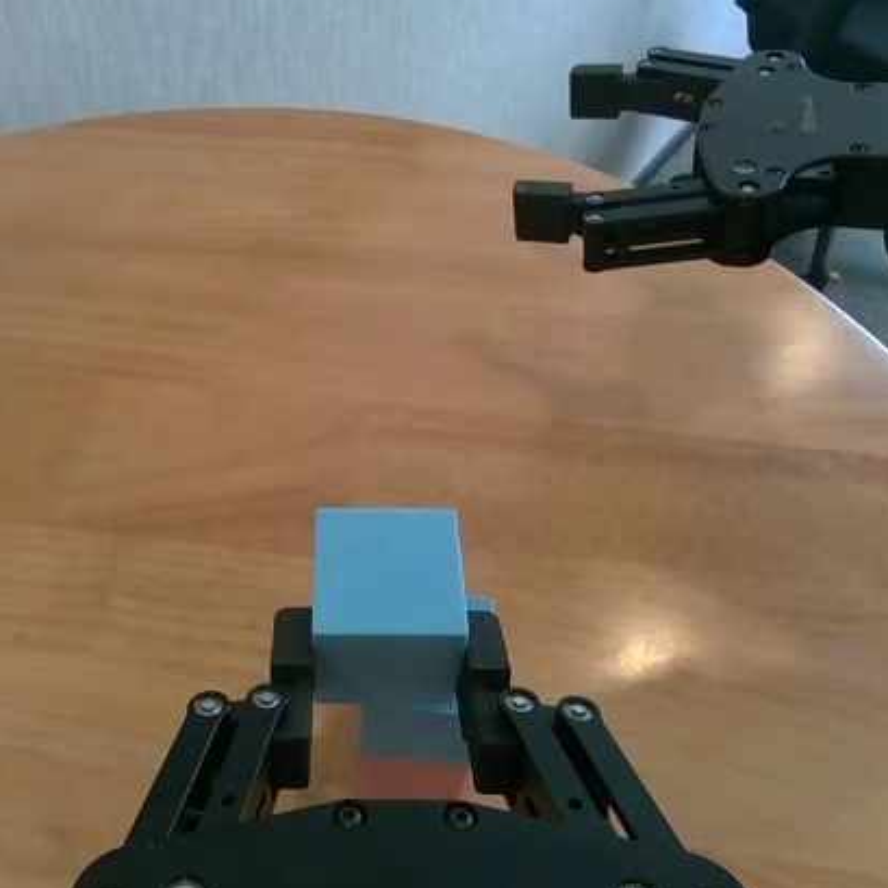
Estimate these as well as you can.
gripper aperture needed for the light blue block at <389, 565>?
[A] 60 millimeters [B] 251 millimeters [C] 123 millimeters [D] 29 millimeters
D
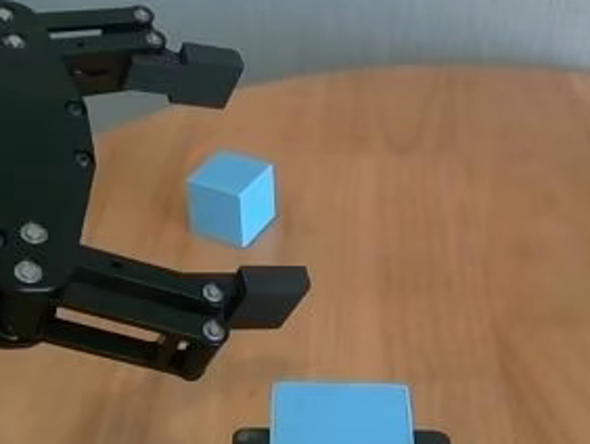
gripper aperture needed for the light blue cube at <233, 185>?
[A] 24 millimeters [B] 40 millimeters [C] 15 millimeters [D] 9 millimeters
B
